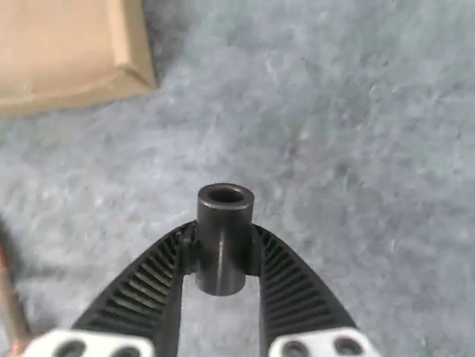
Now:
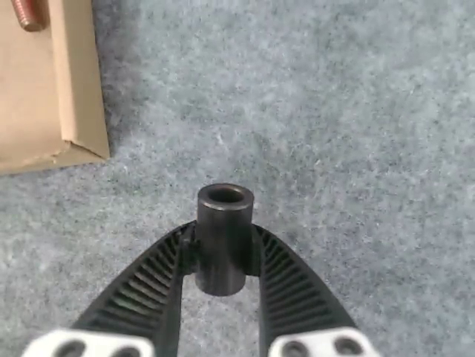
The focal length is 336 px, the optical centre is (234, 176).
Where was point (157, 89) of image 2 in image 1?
[201, 13]
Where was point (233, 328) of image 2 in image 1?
hidden
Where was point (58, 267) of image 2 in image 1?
[111, 202]
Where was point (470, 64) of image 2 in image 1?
out of view
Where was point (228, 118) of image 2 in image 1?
[278, 42]
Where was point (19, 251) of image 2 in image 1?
[73, 187]
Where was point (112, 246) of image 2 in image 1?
[162, 181]
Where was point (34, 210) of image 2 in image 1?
[85, 146]
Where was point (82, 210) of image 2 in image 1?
[130, 146]
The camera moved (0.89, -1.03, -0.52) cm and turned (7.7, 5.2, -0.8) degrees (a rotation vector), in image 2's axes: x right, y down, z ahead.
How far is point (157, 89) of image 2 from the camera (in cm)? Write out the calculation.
In image 1: (201, 13)
Lens distortion: small
Without the rotation = (201, 13) rotated by (-7.7, -5.2, 0.8) degrees = (174, 63)
Shift in y = 63 − 89 = -26 px
Pixels from centre = 63 − 176 = -113 px
Depth = (focal length × move down − pixels from centre × move ahead) / shift = (336 × (-1.03) − (-113) × (-0.52)) / (-26) = (-346.08 − 58.76) / (-26) = -404.84 / (-26) = 15.6 cm
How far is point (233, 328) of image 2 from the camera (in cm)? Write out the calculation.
In image 1: hidden, so can't triangulate
Depth ≈ 15.6 cm
